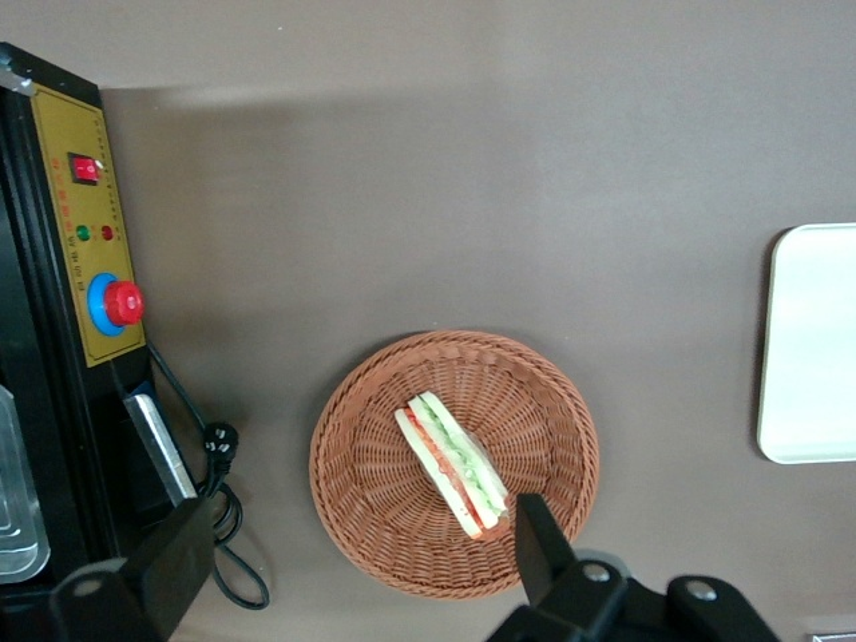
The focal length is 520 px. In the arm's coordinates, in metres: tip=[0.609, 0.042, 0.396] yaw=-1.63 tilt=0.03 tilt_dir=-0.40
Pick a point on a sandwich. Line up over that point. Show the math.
Sandwich: at (452, 463)
Going straight down, the gripper lands at: (415, 325)
Error right in the picture: about 0.035 m
Error up in the picture: about -0.120 m
Picture right, in the arm's axes = (cos(yaw), sin(yaw)) = (cos(-1.63), sin(-1.63)) = (-0.059, -0.998)
Picture up, in the arm's axes = (-sin(yaw), cos(yaw)) = (0.998, -0.059)
Move = error right * picture right + error up * picture up = 0.035 * (-0.059, -0.998) + (-0.120) * (0.998, -0.059) = (-0.122, -0.028) m
New position = tip + move = (0.609, 0.042) + (-0.122, -0.028) = (0.487, 0.014) m
Distance to move = sqrt((-0.122)^2 + (-0.028)^2) = 0.125 m
Lined up before moving (within 0.02 m)? 0.125 >= 0.02, so no
